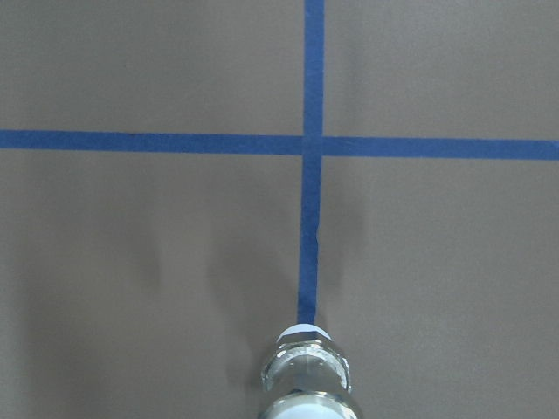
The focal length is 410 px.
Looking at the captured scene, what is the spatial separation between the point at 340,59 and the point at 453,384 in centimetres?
18.2

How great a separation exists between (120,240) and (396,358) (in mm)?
163

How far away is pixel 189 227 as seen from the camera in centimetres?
21.8

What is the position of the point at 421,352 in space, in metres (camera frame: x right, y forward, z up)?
(0.076, 0.218, -0.076)

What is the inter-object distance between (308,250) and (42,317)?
15.5 centimetres

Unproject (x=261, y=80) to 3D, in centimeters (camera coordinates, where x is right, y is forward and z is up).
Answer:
(-0.9, 20.7, 6.7)

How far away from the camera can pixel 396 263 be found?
0.214 meters

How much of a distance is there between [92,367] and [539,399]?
247 mm

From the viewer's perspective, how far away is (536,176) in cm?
20.5

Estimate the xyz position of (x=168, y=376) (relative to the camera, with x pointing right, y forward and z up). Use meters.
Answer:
(-0.063, 0.228, -0.093)

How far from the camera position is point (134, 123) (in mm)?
213

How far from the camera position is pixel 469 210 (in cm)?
20.8

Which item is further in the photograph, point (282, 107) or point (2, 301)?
point (2, 301)

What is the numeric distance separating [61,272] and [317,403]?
0.516ft

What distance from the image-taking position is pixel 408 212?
21.0 centimetres

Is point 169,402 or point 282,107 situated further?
point 169,402

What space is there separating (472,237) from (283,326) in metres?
0.110

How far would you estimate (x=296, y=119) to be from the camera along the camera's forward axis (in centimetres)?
20.8

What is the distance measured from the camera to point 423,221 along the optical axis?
210 millimetres

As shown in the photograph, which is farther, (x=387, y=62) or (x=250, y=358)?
(x=250, y=358)

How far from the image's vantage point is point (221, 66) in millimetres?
207
